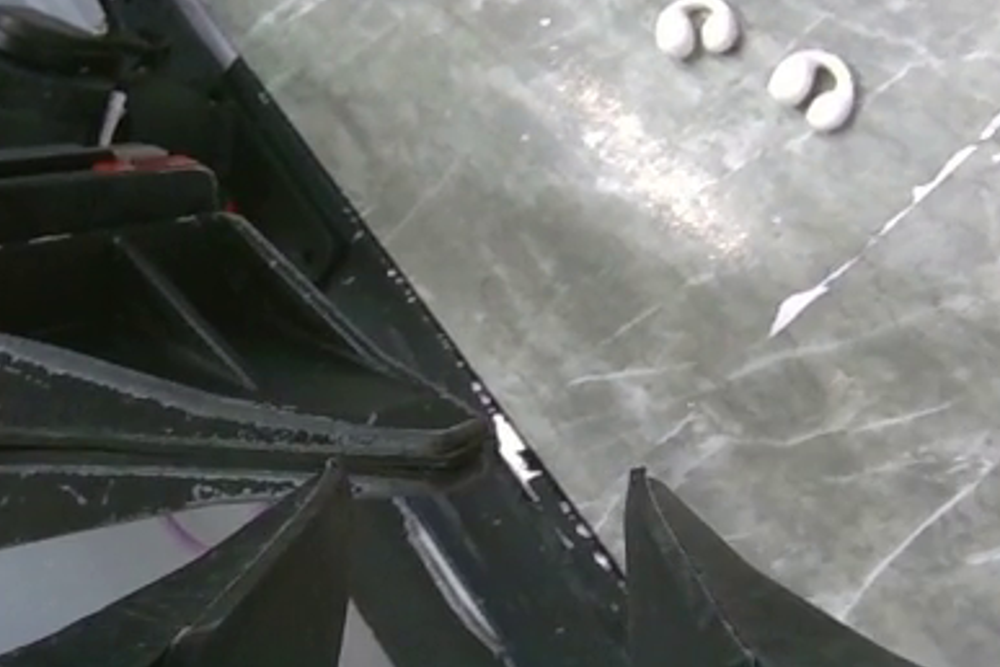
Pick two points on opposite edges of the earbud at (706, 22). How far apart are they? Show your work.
Actual size ≈ 2.8 cm
Opposite edges: (654, 30), (736, 19)
Apparent size = √((736 - 654)² + (30 - 19)²) = 83 px
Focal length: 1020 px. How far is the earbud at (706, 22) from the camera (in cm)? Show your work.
Distance = focal length · actual size / apparent size = 1020 · 2.8 / 83 = 34.4 cm
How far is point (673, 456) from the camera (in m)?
0.374
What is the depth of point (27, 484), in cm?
16.1
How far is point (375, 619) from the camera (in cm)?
45.1
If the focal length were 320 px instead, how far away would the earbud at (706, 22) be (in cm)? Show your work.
Distance = focal length · actual size / apparent size = 320 · 2.8 / 83 = 10.8 cm
